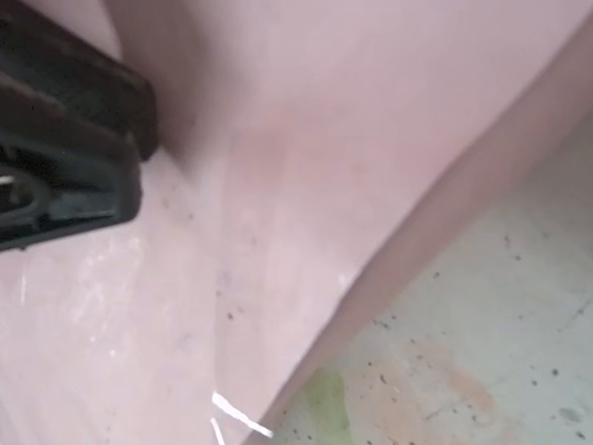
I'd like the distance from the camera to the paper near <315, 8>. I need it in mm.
63 mm
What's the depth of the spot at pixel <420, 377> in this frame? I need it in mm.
153 mm
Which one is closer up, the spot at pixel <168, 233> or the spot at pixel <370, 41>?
The spot at pixel <370, 41>
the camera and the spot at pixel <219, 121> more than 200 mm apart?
Nope
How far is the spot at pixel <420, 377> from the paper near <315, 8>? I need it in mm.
116 mm
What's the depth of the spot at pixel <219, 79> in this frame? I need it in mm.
74 mm
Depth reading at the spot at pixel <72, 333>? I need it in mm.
110 mm
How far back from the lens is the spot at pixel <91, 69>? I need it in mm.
75 mm
